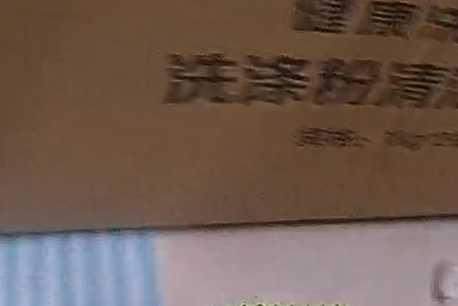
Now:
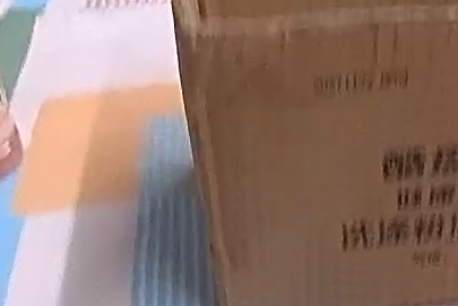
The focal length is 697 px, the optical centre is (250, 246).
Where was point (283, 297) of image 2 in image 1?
[44, 186]
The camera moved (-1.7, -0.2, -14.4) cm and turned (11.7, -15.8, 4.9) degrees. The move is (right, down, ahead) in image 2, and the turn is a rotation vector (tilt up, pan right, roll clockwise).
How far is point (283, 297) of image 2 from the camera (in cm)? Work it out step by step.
Same point in image 1: (44, 186)
Lens distortion: too large to triangulate
Estimated depth ≈ 30.1 cm
